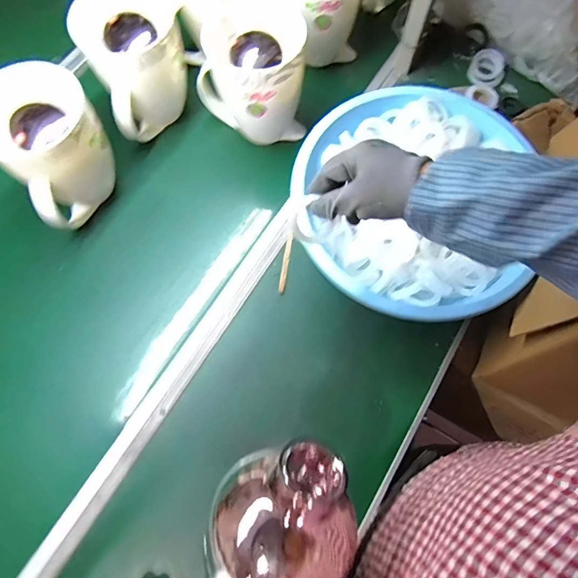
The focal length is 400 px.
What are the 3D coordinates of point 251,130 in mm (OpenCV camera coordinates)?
(-67, -282, 726)

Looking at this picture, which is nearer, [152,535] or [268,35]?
[152,535]

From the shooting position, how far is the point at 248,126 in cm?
72.0

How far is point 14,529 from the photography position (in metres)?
0.596

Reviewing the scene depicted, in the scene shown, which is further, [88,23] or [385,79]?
[385,79]

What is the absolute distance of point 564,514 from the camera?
23.2 centimetres

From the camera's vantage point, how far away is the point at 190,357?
636mm

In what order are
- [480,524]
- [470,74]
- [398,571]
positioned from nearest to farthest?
[480,524], [398,571], [470,74]

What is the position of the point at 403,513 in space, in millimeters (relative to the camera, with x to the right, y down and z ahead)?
(112, 219, 380)

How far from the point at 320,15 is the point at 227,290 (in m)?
0.508

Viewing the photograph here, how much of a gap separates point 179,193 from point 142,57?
292 mm

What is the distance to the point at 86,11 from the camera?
0.617 meters

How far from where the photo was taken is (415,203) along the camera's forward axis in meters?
0.352

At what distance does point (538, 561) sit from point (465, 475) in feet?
0.432

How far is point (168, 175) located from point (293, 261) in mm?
363

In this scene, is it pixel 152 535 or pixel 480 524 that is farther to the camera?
pixel 152 535

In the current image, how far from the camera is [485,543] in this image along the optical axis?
0.254 m

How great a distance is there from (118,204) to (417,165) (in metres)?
0.637

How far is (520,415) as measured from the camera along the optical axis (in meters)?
0.697

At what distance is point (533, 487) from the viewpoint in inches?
10.41

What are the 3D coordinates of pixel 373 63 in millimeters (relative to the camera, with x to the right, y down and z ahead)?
(201, -537, 967)

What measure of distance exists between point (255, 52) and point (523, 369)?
2.117 feet

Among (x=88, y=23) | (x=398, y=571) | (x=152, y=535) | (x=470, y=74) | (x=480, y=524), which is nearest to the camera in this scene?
(x=480, y=524)
